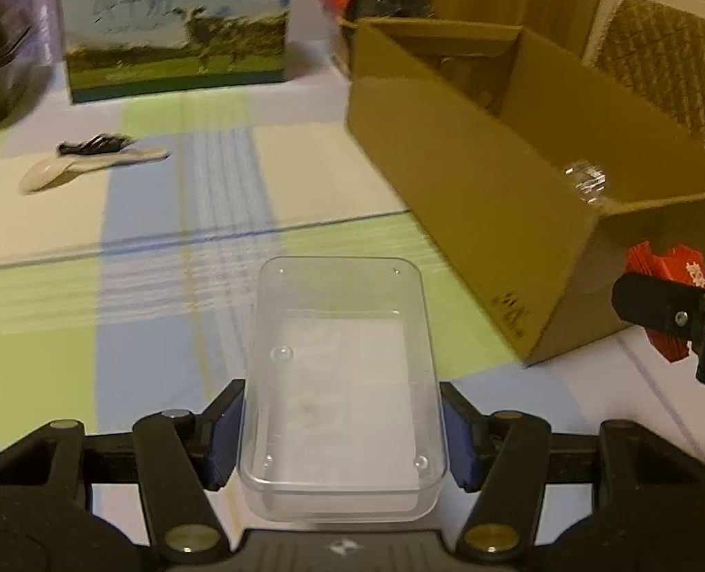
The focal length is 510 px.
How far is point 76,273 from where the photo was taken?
1.140ft

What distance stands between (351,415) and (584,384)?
0.826 ft

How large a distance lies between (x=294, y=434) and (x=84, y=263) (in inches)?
11.75

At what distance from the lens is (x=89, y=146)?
1.468 feet

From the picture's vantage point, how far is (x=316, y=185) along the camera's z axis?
46.3cm

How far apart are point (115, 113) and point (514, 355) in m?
0.491

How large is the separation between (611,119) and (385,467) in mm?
456

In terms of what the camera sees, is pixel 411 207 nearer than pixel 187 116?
Yes

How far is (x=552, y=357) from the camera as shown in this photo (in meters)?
0.341

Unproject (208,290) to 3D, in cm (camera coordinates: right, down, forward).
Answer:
(-10.2, 0.3, 35.4)

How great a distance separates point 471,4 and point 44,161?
29.14 inches

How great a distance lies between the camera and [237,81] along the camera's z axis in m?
0.595

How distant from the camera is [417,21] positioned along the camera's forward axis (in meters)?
0.472

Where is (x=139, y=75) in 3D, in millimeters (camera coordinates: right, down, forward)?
(-255, -251, 542)

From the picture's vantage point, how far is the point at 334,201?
0.448 m

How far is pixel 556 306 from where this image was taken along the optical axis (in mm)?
291

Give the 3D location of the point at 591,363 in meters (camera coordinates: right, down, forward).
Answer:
(0.173, 0.057, 0.342)

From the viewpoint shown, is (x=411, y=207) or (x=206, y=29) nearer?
(x=411, y=207)

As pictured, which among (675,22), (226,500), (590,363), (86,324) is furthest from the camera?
(675,22)

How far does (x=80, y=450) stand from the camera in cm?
8.1

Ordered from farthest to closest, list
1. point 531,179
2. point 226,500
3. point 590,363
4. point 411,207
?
point 411,207, point 590,363, point 531,179, point 226,500

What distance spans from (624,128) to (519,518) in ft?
1.562

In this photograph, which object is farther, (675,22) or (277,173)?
(675,22)
